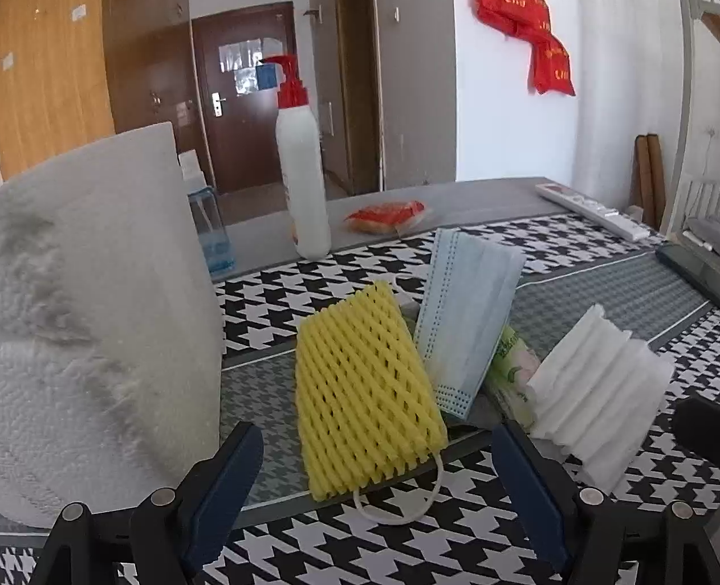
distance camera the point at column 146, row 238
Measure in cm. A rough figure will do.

About 13 cm from the camera.

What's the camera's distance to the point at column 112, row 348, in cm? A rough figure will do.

That's 9 cm.

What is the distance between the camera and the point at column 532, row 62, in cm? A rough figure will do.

The camera is 112 cm from the point at column 532, row 62.

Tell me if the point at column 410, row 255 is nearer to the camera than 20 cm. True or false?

False.

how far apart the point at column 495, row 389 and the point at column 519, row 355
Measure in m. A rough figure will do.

About 0.02 m apart.

